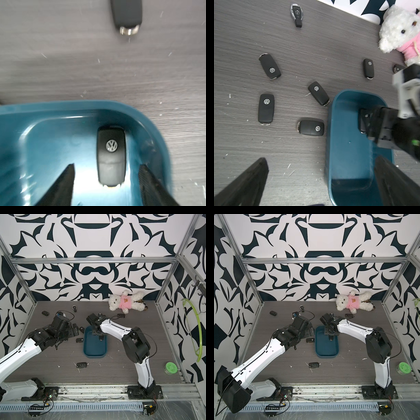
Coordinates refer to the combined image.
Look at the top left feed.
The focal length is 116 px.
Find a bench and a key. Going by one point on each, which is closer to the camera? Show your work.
Bench: pixel (200, 71), depth ≈ 14.8 cm
Key: pixel (111, 151), depth ≈ 12.2 cm
Depths: 12.2 < 14.8
Answer: key
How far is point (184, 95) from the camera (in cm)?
14.9
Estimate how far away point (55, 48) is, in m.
0.144
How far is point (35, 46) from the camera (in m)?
0.144
